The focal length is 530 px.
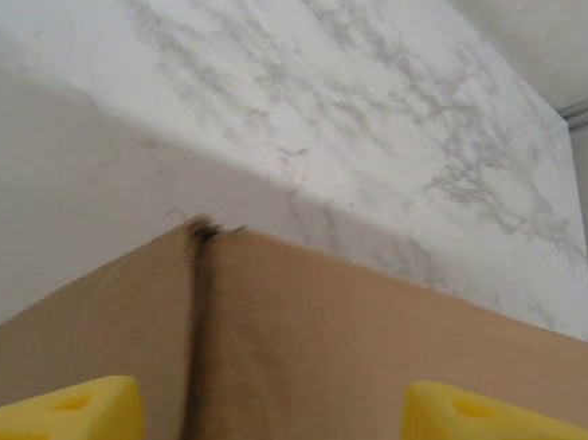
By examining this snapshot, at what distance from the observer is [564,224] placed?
709 millimetres

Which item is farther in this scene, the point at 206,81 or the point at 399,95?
the point at 399,95

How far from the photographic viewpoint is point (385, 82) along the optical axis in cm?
48.7

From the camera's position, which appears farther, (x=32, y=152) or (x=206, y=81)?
(x=206, y=81)

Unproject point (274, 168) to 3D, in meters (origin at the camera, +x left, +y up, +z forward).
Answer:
(0.013, 0.035, 0.357)

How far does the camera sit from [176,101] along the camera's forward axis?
1.032 ft

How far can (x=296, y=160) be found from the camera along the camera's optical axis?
0.374 meters

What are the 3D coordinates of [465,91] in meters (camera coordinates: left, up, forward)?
(-0.191, 0.143, 0.603)

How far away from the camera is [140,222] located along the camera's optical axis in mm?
275

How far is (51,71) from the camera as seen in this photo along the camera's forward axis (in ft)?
0.865

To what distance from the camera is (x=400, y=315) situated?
14.5cm

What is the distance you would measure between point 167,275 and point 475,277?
1.453 ft

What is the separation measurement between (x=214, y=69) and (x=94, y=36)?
0.265 feet

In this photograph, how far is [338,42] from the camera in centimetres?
45.2

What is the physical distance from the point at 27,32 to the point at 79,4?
0.128 ft

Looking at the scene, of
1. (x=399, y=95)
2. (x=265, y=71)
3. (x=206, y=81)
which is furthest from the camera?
(x=399, y=95)

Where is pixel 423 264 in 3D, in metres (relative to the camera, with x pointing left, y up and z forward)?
(-0.109, -0.038, 0.450)

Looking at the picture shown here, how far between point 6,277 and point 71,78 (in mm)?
111

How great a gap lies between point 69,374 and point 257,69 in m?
0.278

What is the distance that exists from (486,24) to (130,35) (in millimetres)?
538

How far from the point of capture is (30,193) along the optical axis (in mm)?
239

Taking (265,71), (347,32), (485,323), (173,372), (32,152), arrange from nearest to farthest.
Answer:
(173,372)
(485,323)
(32,152)
(265,71)
(347,32)

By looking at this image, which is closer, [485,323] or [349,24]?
[485,323]
